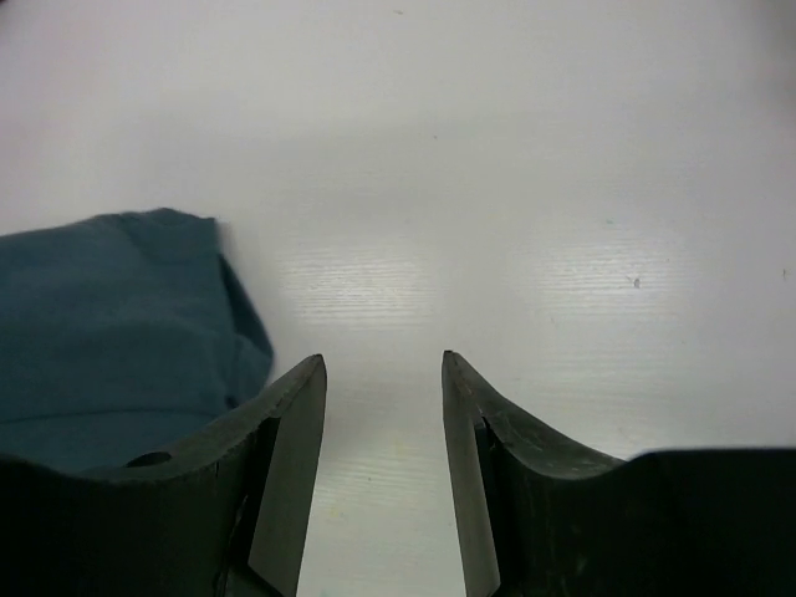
I need the distance from the fingertips to the cloth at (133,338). Measure in millimetres. Roughly is fine. Spell it out.
two hundred sixty-seven millimetres

